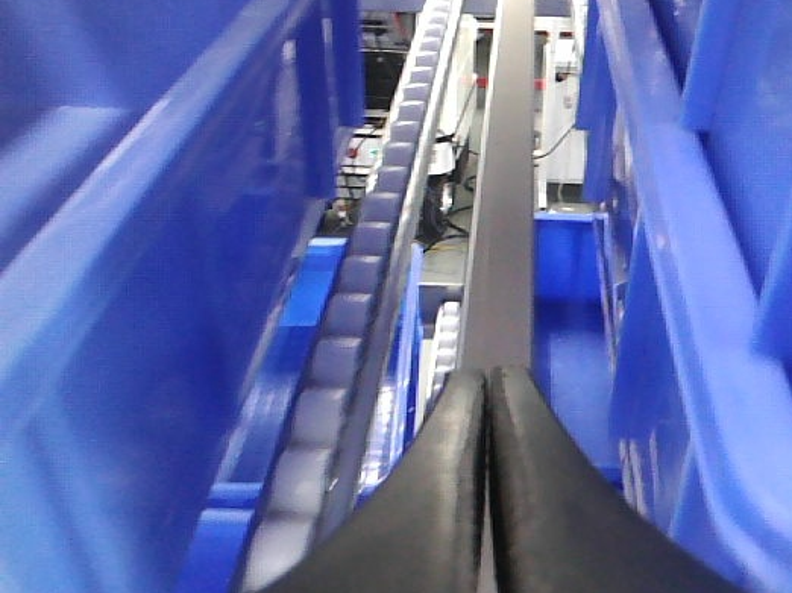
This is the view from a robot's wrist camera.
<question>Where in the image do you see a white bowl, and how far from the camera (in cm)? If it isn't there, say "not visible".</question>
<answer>not visible</answer>
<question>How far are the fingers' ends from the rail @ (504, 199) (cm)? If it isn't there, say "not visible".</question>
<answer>38.8 cm.</answer>
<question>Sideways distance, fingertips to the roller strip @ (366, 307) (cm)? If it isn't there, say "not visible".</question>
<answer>Left: 6.4 cm.</answer>
